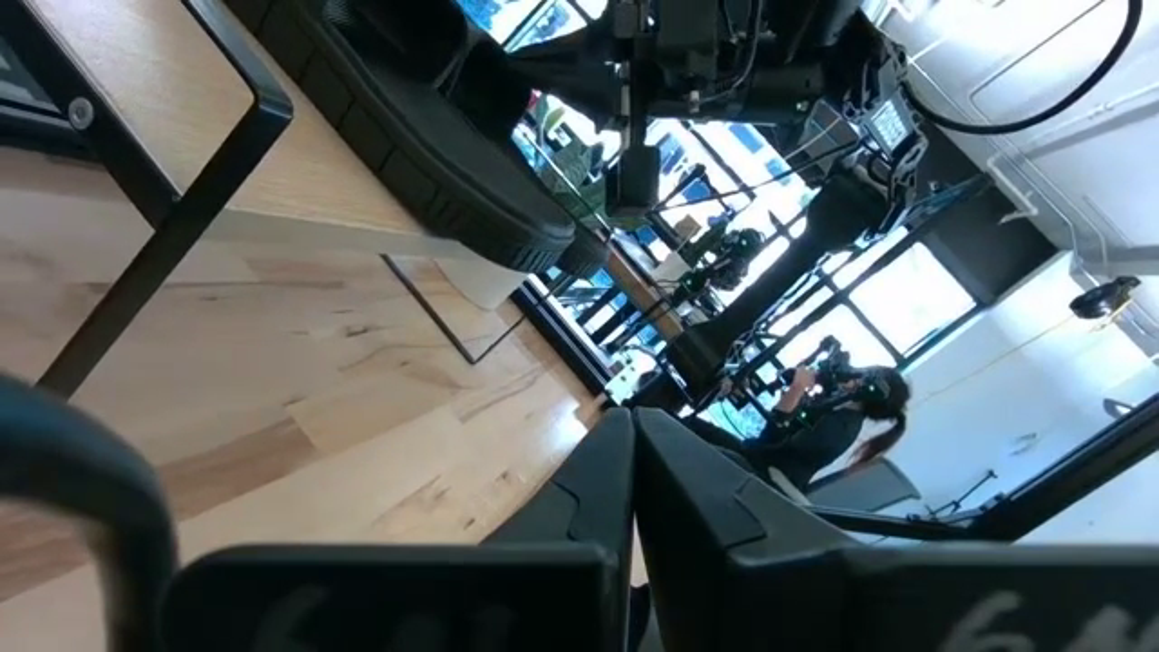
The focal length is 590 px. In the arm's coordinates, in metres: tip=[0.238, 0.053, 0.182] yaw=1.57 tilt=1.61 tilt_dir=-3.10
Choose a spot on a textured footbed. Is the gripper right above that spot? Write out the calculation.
Textured footbed: at (468, 191)
Spot straight below the gripper: below the image
Error right in the image ≈ -0.065 m
Error up in the image ≈ 0.143 m
Image right, in the arm's axes = (cos(yaw), sin(yaw)) = (cos(1.57), sin(1.57)) = (0.001, 1.000)
Image up, in the arm's axes = (-sin(yaw), cos(yaw)) = (-1.000, 0.001)
Move = error right × image right + error up × image up = -0.065 × (0.001, 1.000) + 0.143 × (-1.000, 0.001) = (-0.143, -0.065) m
New position = tip + move = (0.238, 0.053) + (-0.143, -0.065) = (0.095, -0.012) m
Distance to move = √((-0.143)² + (-0.065)²) = 0.157 m
Lined up (within 0.02 m)? 0.157 ≥ 0.02, so no
